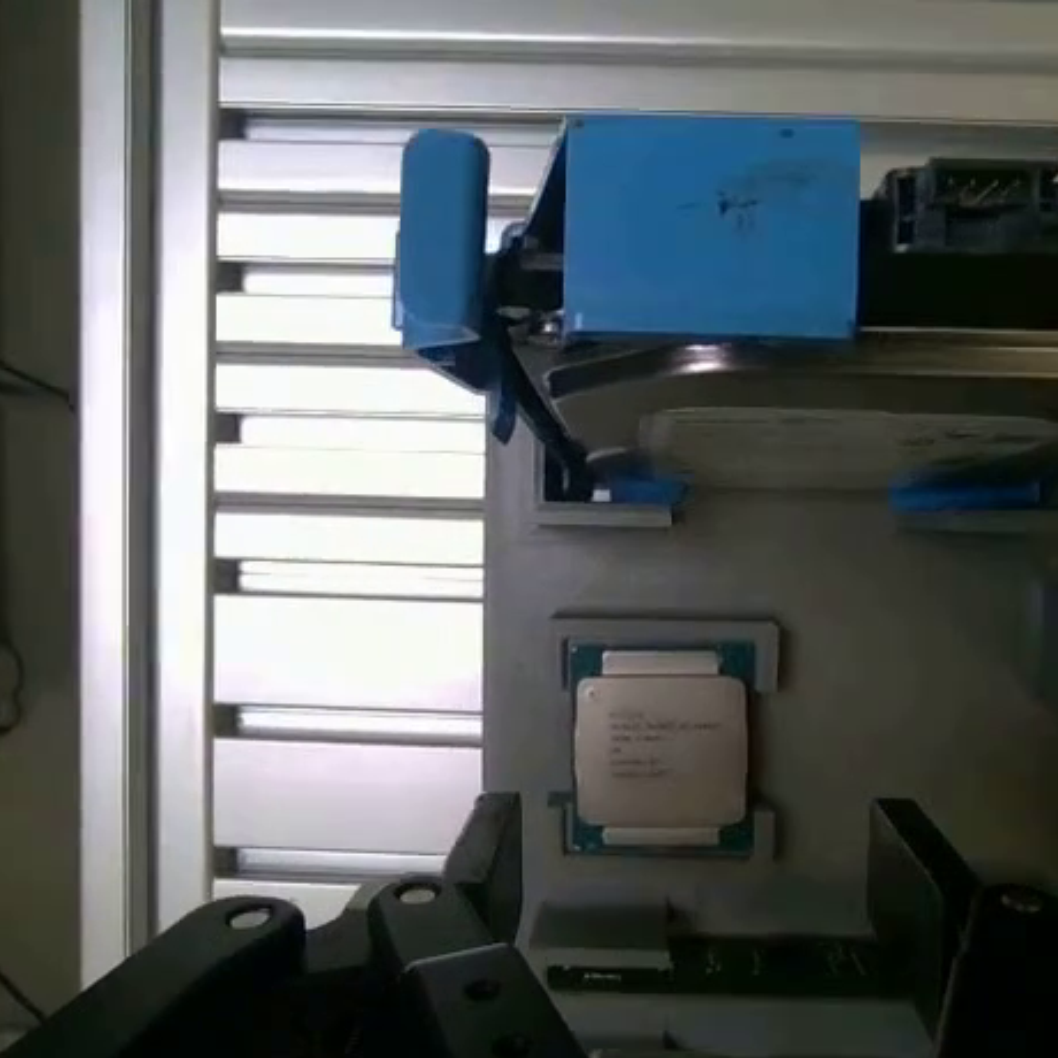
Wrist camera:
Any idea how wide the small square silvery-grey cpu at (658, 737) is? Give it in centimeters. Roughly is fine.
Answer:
4 cm wide.
